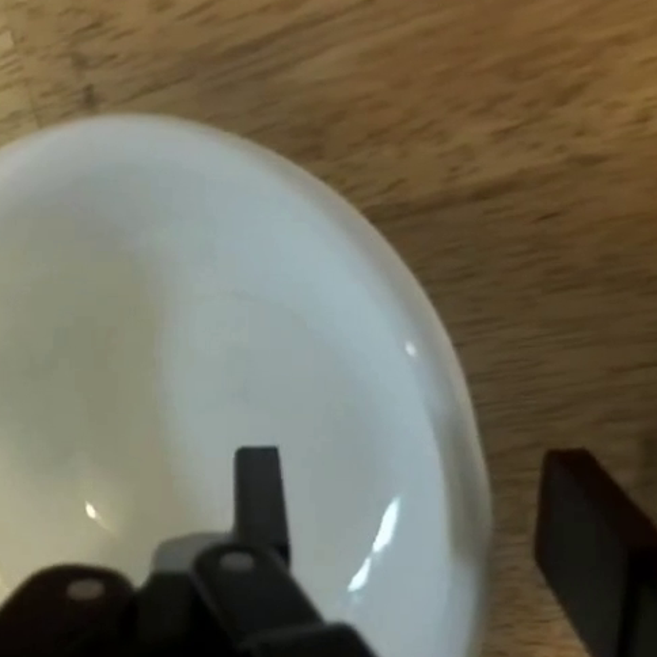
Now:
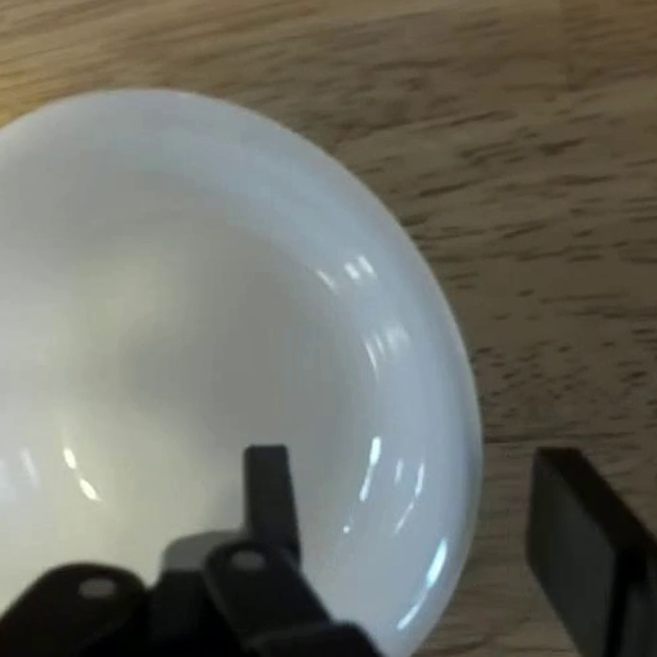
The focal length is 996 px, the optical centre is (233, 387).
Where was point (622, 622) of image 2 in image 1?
on the gripper
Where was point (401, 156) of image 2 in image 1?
out of view
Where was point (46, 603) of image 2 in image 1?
on the gripper
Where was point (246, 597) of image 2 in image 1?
on the gripper
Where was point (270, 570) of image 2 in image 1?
on the gripper
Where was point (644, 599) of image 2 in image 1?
on the gripper
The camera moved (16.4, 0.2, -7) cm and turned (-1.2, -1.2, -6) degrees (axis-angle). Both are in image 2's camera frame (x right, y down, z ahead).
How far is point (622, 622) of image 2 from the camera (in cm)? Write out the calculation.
Same point in image 1: it moves with the camera, so can't triangulate
Depth by eye ≈ 13.4 cm
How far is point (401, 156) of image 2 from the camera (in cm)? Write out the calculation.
Same point in image 1: out of view, so can't triangulate
Depth by eye ≈ 20.3 cm
